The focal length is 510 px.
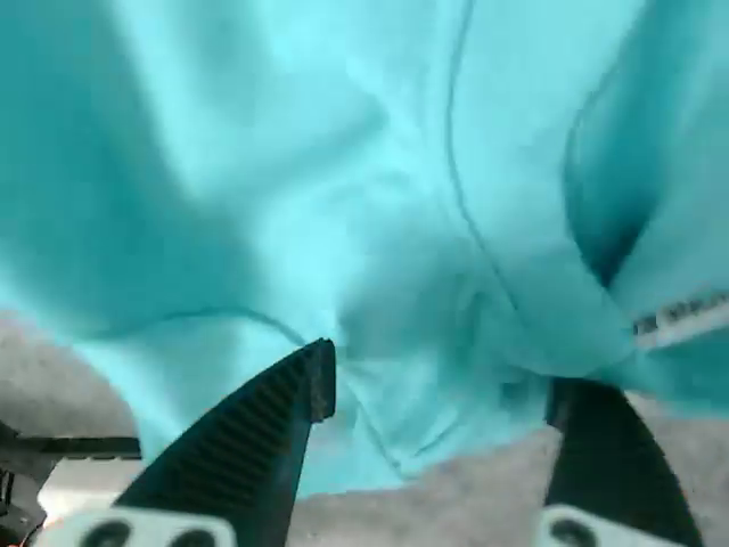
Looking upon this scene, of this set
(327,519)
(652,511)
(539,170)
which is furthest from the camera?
(327,519)

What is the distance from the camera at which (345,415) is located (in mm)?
148

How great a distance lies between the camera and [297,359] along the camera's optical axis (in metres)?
0.12

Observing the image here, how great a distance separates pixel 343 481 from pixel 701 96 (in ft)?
0.46

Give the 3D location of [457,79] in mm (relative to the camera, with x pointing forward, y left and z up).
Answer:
(90, -14, 34)

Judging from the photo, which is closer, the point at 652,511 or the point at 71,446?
the point at 652,511

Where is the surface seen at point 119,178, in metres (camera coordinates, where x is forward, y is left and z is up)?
(0.119, 0.059, 0.022)

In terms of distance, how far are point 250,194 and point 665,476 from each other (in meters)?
0.10

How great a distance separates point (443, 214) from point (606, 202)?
0.104 ft

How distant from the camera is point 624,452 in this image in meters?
0.09

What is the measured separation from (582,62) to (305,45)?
0.05 meters

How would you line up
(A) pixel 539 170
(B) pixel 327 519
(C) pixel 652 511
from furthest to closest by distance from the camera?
(B) pixel 327 519, (A) pixel 539 170, (C) pixel 652 511

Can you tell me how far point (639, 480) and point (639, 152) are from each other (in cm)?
5.6

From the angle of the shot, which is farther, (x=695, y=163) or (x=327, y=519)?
(x=327, y=519)

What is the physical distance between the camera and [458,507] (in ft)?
0.60

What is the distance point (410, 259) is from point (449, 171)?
0.071ft

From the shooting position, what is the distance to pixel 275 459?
0.09 meters

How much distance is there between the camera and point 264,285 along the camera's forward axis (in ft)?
0.42

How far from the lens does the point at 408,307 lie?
0.396 feet

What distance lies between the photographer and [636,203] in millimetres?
98

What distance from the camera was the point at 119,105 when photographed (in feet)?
0.35

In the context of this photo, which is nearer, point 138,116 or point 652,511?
point 652,511

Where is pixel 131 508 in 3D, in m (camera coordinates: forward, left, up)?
(0.075, 0.036, -0.034)
